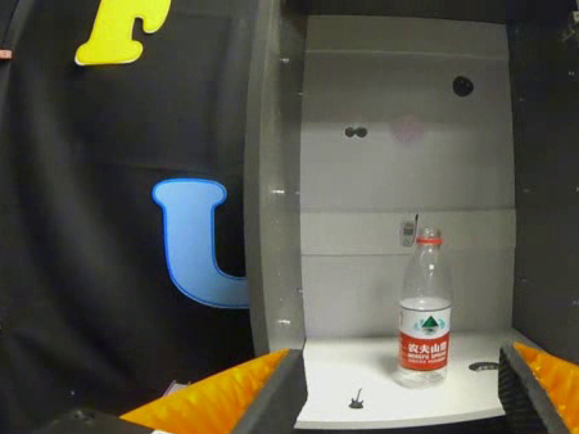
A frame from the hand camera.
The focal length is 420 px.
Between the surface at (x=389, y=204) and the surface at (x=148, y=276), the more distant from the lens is the surface at (x=148, y=276).
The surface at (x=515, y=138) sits 58.7 centimetres from the camera.
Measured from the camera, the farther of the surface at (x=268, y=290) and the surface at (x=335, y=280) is the surface at (x=335, y=280).
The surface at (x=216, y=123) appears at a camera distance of 83.2 centimetres.
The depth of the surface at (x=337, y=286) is 65.4 centimetres.
